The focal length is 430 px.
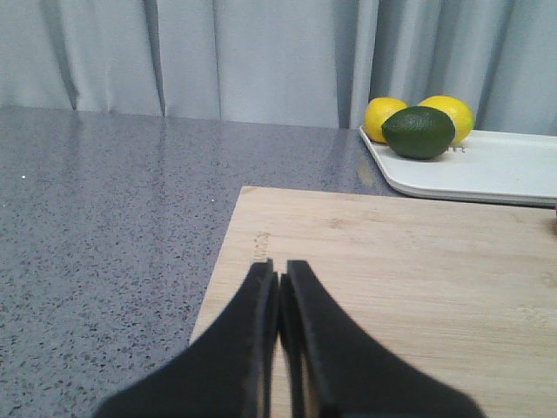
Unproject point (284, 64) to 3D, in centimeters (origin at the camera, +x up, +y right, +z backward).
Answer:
(19.1, 0.8, -65.6)

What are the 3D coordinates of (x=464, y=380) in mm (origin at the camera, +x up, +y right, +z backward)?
(-85, 82, -191)

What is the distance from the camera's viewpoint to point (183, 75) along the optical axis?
2.158 feet

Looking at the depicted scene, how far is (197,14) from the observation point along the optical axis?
2.046ft

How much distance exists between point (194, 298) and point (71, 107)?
1.793ft

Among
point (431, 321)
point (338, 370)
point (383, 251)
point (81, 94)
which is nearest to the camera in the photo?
point (338, 370)

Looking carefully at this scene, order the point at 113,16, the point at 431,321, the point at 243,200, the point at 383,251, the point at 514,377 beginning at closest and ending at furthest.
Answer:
the point at 514,377 < the point at 431,321 < the point at 383,251 < the point at 243,200 < the point at 113,16

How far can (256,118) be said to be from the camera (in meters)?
0.690

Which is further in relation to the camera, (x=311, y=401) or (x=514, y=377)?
(x=514, y=377)

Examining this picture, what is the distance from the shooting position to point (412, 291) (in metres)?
0.252

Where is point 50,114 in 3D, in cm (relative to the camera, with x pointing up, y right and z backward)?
(11.4, -34.6, -65.3)

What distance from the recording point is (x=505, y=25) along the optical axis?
0.672 m

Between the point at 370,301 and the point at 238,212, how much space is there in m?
0.136

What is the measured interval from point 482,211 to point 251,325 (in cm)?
33.9

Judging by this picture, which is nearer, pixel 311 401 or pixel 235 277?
pixel 311 401

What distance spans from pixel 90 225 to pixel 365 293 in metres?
0.220

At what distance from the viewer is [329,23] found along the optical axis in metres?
0.630

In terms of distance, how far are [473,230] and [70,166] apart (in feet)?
1.298

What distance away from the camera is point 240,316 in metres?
0.088

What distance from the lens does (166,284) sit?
26.9cm

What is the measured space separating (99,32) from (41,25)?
0.085 metres

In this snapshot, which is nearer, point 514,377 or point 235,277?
point 514,377

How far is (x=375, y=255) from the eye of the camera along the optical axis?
0.288m
